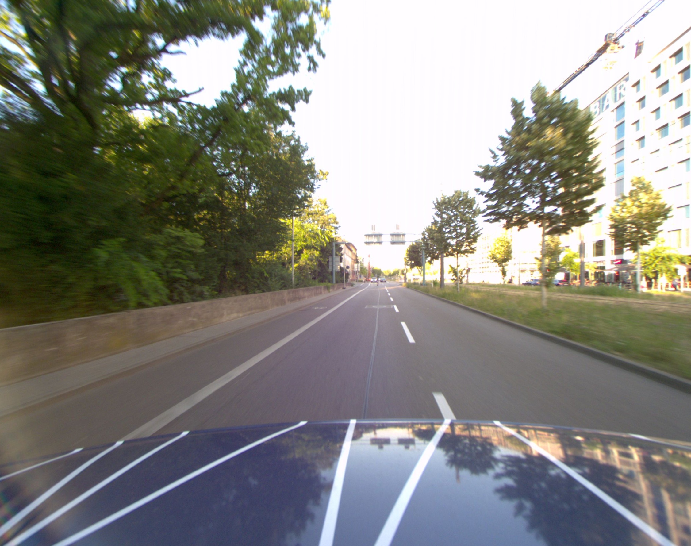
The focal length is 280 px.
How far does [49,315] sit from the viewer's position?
567 centimetres

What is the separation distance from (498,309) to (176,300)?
37.2 ft

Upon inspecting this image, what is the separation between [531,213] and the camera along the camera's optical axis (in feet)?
30.2

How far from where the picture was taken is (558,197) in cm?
953

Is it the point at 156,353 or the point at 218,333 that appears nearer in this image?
the point at 156,353

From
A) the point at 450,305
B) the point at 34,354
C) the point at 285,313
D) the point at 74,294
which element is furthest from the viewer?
the point at 450,305

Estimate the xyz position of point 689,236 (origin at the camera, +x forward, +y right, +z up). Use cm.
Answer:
(3252, 4152, 440)

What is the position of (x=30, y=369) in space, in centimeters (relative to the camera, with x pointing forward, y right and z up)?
(436, -478, -148)

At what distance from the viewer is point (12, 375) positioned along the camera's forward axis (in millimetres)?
4135

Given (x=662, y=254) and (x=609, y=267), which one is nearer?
(x=662, y=254)

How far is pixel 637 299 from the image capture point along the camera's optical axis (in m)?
15.5

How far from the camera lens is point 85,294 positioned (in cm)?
574

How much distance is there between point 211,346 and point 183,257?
378 cm

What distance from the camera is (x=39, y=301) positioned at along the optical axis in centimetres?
573

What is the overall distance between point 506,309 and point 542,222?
3807mm

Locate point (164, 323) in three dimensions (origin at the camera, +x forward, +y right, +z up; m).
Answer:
(6.98, -4.43, -1.24)

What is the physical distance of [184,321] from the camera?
302 inches

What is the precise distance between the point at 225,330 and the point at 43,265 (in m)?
4.44

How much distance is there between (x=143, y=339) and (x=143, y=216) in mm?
4555

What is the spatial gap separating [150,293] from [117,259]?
39.2 inches

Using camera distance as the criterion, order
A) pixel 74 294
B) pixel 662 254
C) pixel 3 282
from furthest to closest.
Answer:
1. pixel 662 254
2. pixel 74 294
3. pixel 3 282

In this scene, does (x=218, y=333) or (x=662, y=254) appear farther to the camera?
(x=662, y=254)

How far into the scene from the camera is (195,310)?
8.13m
